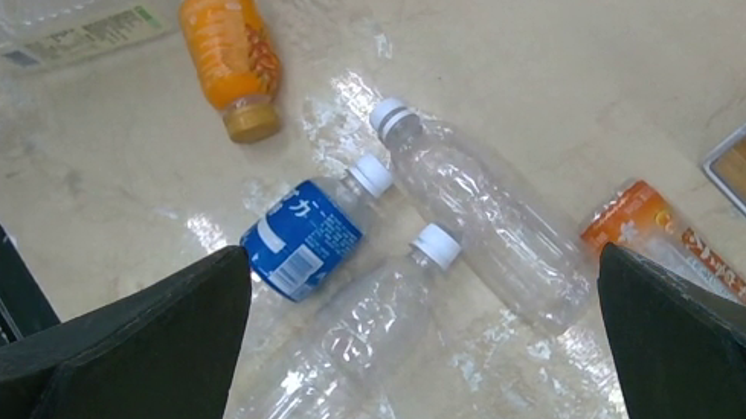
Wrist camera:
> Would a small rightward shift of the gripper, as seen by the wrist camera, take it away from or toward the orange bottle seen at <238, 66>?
away from
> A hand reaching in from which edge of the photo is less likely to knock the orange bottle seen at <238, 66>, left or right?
right
